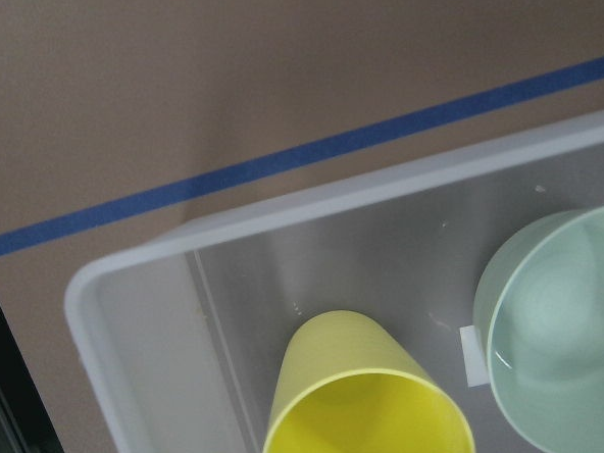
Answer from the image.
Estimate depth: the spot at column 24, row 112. It's 22.3 cm away.
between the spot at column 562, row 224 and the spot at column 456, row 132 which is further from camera The spot at column 456, row 132, it's more distant.
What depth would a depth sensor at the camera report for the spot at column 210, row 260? Roughly 24.0 cm.
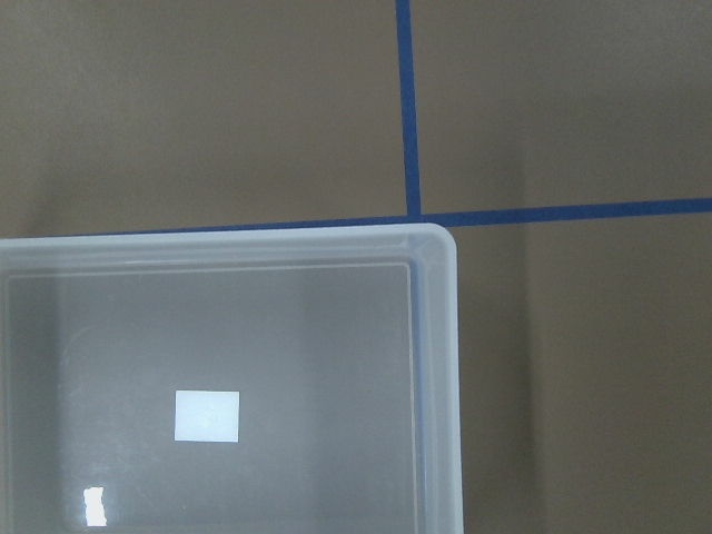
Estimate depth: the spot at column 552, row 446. It's 36.6 cm away.
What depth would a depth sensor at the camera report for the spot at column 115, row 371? Roughly 37.5 cm.
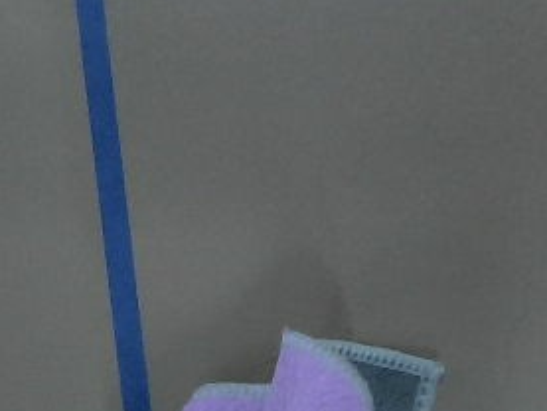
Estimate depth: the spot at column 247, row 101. It's 30.7 cm away.
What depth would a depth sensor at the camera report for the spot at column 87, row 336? Roughly 31.8 cm.
